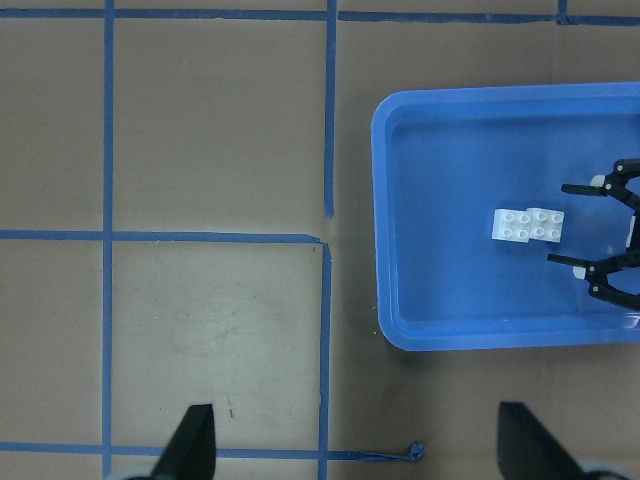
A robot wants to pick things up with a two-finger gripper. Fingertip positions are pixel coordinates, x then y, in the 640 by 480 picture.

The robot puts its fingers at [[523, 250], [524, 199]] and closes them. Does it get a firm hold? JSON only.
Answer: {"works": true}

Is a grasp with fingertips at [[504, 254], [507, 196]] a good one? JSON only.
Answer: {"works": true}

